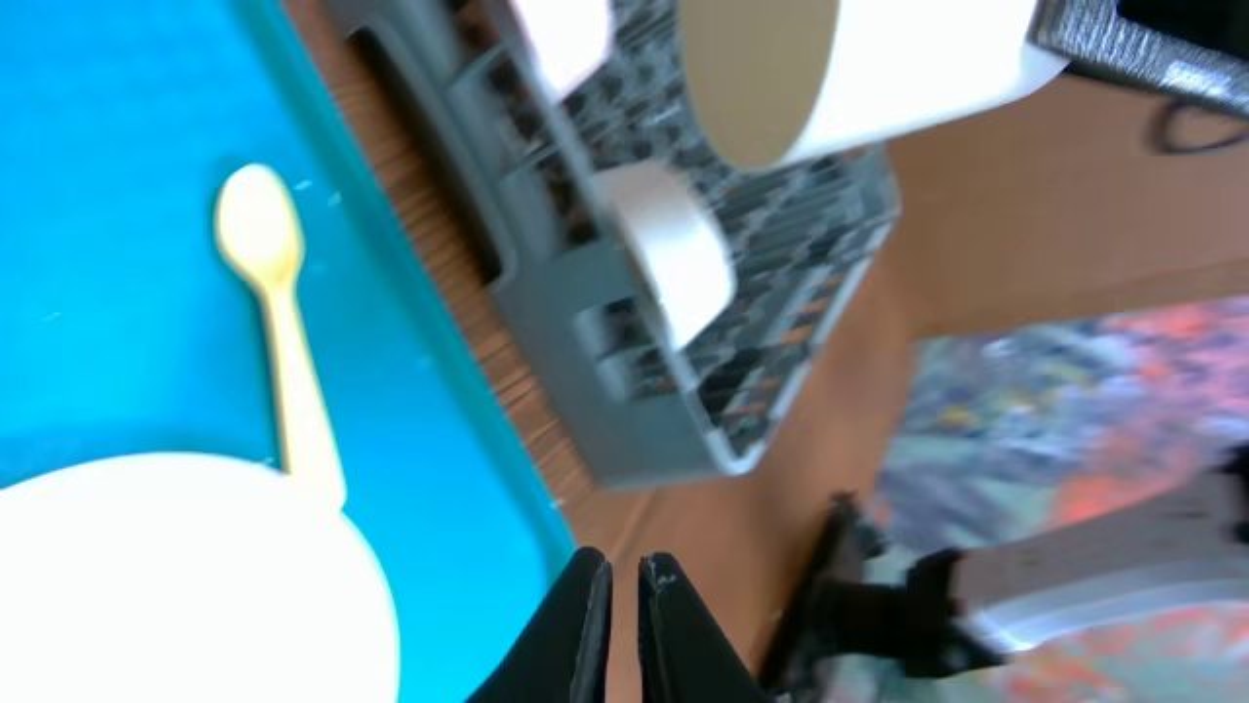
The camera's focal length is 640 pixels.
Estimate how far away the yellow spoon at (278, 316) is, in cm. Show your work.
Real size ≈ 15.2 cm
Edges: (241, 168), (324, 500)
Size in pixels = sqrt((324 - 241)^2 + (500 - 168)^2) = 342 px
Depth = focal length * real size / size in pixels = 640 * 15.2 / 342 = 28.4 cm
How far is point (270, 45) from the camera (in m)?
0.301
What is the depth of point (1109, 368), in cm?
89.7
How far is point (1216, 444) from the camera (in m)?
0.863
